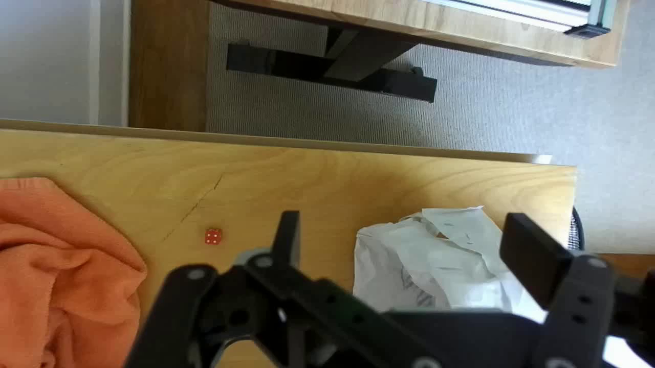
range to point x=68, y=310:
15.1 inches
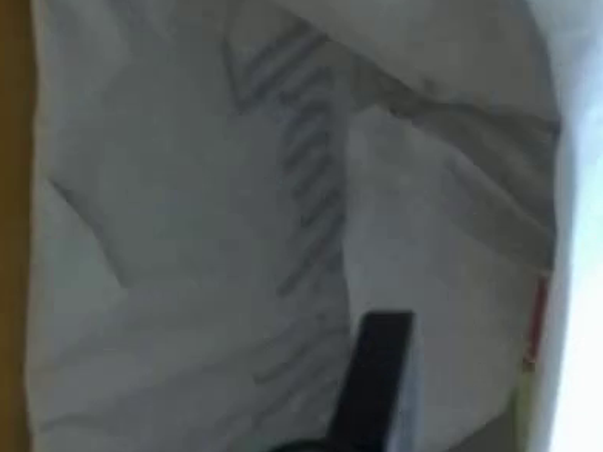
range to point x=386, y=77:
16.6 inches
